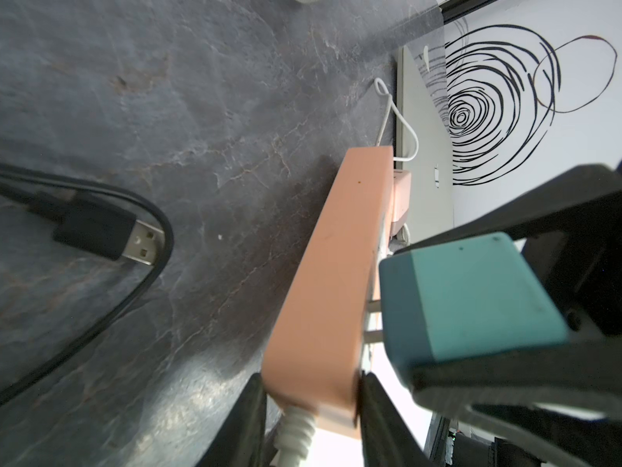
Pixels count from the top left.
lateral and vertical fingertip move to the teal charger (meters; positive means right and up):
(0.046, 0.036)
